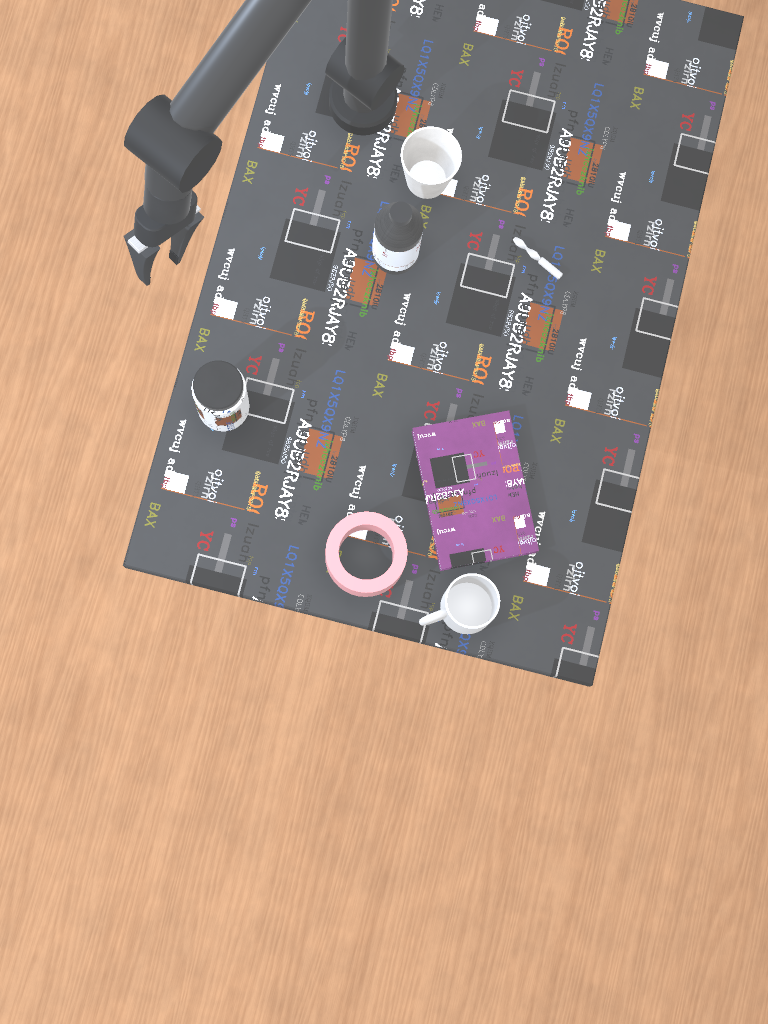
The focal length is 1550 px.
How far is the spot at (371, 125) to the spot at (369, 408)?
[a] 0.66 m
[b] 0.16 m
[c] 0.41 m
[d] 0.26 m
[c]
Give me the depth of the book located at (474, 490).
[a] 14.19 m
[b] 2.17 m
[c] 7.58 m
[d] 4.05 m
[b]
From the camera, how far is the spot at (656, 729)?
[a] 9.58 m
[b] 2.95 m
[c] 5.32 m
[d] 1.64 m
[b]
What is the depth value of the mug located at (467, 604)?
[a] 1.23 m
[b] 0.70 m
[c] 2.15 m
[c]
Compute the depth of the spot at (364, 30) in camera coordinates.
[a] 3.39 m
[b] 9.75 m
[c] 2.00 m
[d] 5.75 m
[c]
Please report the distance between the lens and the cup located at (430, 161).
[a] 2.26 m
[b] 6.14 m
[c] 3.73 m
[a]
distance from the mug located at (467, 604) to the cup located at (430, 161)?
[a] 0.19 m
[b] 0.35 m
[c] 0.65 m
[c]
From the camera, how far is the spot at (490, 431)?
[a] 14.87 m
[b] 4.14 m
[c] 2.18 m
[d] 7.84 m
[c]
